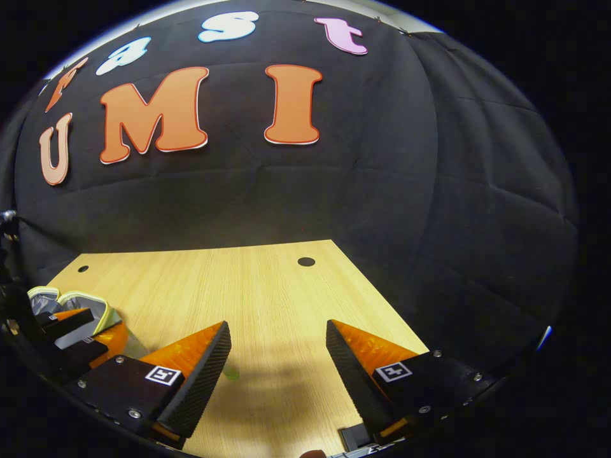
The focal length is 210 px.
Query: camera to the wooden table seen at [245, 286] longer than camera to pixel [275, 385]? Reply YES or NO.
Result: YES
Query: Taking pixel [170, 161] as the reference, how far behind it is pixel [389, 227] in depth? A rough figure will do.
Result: 11 in
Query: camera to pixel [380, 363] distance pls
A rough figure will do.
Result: 3 in
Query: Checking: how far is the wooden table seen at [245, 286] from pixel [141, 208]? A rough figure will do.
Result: 18 in
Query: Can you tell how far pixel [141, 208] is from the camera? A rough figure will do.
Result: 20 in
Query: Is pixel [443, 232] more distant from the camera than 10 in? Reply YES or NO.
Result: YES
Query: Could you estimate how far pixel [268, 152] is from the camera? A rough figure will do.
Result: 22 in
